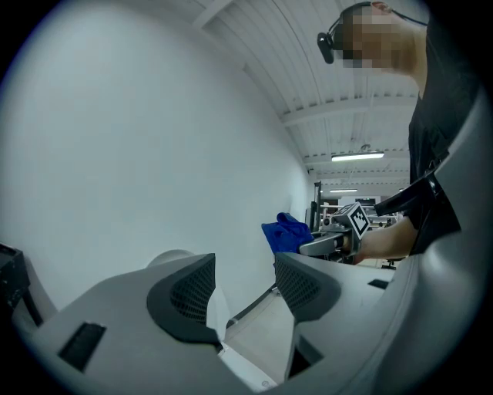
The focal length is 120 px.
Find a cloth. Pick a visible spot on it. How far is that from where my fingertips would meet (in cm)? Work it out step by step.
Where the fingertips would meet: pixel (255, 249), depth ≈ 11.0 cm
Cloth: pixel (286, 231), depth ≈ 22.2 cm
Forward = object depth - fingertip depth = 22.2 - 11.0 = 11.2 cm
Right of the fingertips ≈ 7.2 cm
Down from the fingertips ≈ 1.7 cm
Total distance = √(forward² + right² + down²) = √(11.2² + 7.2² + 1.7²) = 13.4 cm
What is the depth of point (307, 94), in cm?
129.6
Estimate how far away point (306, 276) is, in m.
0.067
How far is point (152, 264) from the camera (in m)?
0.299
